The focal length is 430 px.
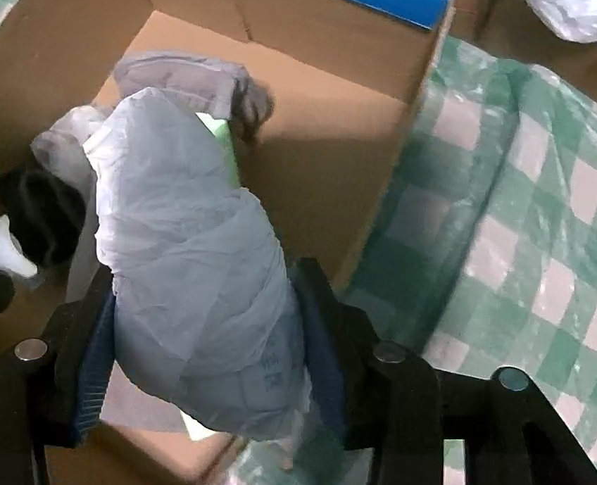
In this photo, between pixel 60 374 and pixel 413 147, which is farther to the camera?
pixel 413 147

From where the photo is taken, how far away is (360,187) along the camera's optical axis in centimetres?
26.2

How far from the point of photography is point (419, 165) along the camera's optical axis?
0.850 ft

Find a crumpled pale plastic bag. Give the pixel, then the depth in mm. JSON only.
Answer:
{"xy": [191, 241], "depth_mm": 90}

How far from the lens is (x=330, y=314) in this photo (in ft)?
0.32

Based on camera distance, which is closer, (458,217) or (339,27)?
(339,27)

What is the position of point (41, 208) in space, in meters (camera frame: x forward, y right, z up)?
(0.204, -0.137, 0.014)

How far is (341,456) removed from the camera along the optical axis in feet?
0.76

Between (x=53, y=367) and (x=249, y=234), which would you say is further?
(x=249, y=234)

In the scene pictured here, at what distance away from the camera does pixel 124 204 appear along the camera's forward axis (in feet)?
0.30

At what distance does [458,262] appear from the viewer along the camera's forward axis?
0.24 metres

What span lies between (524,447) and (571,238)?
230 mm

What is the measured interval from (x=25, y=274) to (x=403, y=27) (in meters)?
0.20

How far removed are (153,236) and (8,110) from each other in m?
0.21

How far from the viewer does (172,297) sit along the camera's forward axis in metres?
0.09

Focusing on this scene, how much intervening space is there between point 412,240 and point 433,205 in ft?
0.08

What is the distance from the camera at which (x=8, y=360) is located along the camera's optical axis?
67 millimetres

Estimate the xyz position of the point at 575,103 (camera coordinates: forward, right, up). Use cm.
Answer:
(23.9, 19.2, 7.9)
